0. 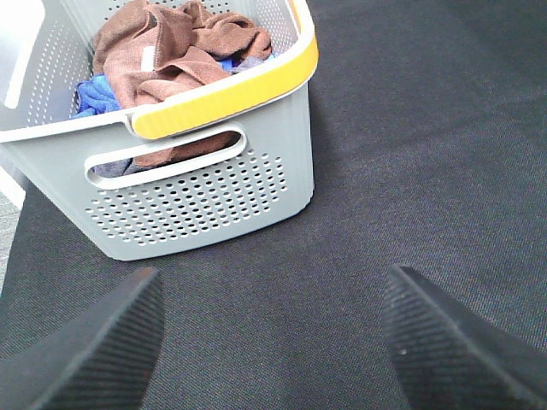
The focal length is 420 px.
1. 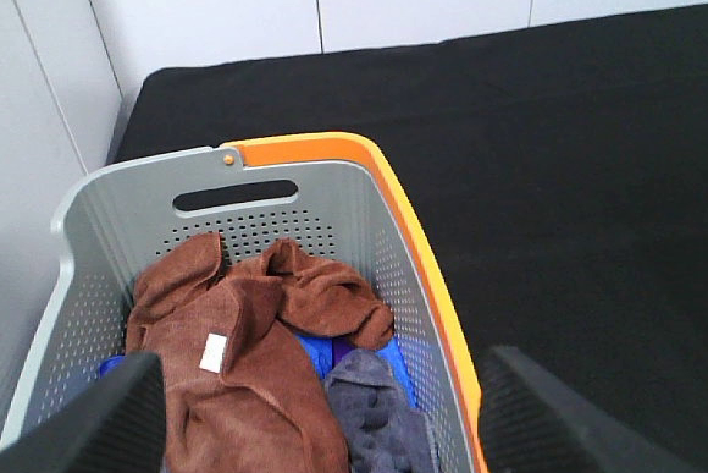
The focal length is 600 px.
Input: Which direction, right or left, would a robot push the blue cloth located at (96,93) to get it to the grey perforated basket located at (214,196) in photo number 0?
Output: right
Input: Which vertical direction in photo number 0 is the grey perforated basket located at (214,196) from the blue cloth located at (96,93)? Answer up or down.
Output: down
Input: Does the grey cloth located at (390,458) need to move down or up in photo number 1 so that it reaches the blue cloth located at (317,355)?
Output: up
